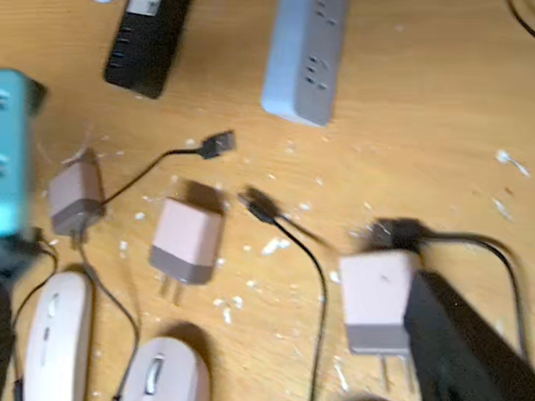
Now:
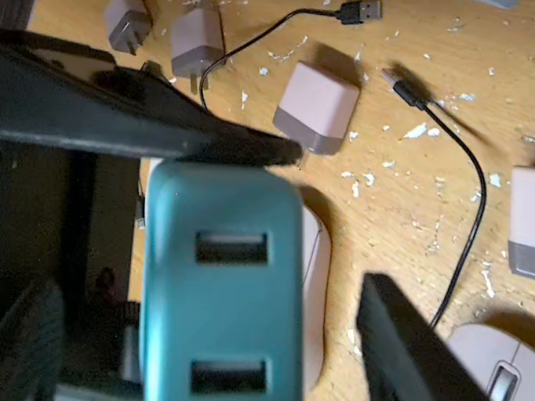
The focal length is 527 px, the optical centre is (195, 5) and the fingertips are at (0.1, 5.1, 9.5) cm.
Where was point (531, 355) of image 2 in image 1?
out of view
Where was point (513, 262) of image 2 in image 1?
[350, 345]
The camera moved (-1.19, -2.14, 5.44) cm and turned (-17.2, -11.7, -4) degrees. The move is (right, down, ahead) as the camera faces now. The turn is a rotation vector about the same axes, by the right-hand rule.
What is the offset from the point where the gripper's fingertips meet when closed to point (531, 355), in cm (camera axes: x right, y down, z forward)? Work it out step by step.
In image 1: out of view, so can't triangulate
Estimated depth ≈ 23.1 cm
Right of the camera ≈ 14.7 cm
Down from the camera ≈ 14.4 cm
Offset = (right, down, depth) − fingertips = (14.7, 14.4, 23.1) − (0.1, 5.1, 9.5) = (14.6, 9.3, 13.6) cm
Would the fingertips close on that exact spot? no
